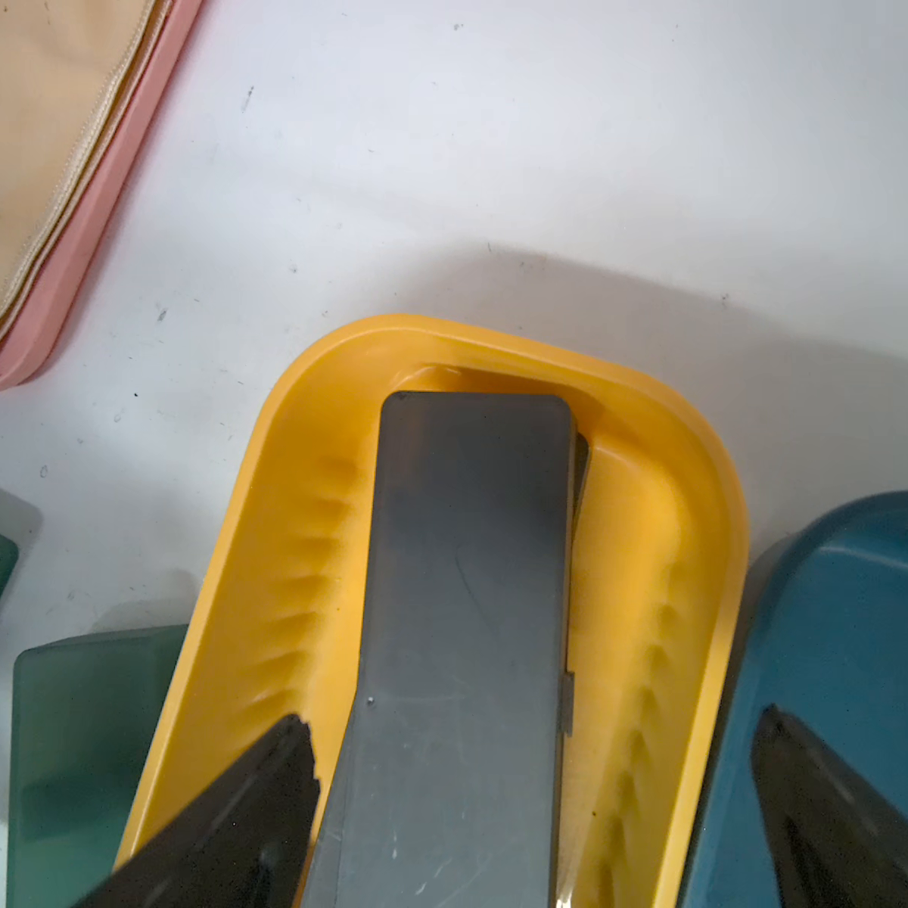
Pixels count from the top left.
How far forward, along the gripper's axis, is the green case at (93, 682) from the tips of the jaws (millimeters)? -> 79 millimeters.
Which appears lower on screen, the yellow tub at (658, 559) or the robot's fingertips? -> The robot's fingertips.
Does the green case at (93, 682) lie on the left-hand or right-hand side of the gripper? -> Left.
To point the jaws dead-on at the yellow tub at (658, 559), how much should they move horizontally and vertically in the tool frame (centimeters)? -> Right: 5.0 centimeters and down: 4.1 centimeters.
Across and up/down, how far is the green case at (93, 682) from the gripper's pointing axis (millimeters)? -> Left: 176 millimeters and down: 80 millimeters.
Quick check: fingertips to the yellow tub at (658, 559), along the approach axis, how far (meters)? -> 0.104 meters.
